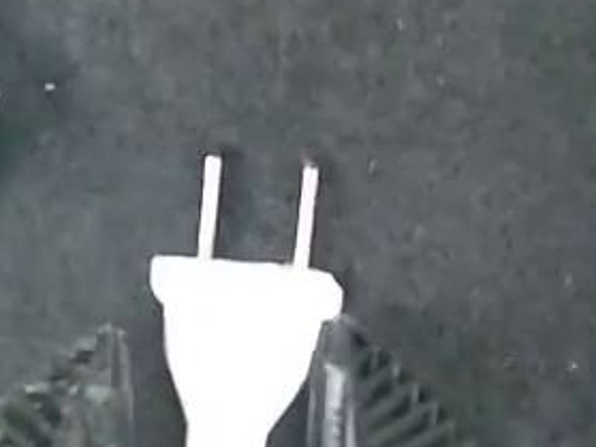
In this image, the depth of point (447, 39) is roughly 128 millimetres.
Out of point (9, 407) and point (479, 28), the one further from the camera is point (479, 28).
Point (218, 206) sits 127 millimetres from the camera.
From the lens, point (189, 161) is about 124 millimetres away.
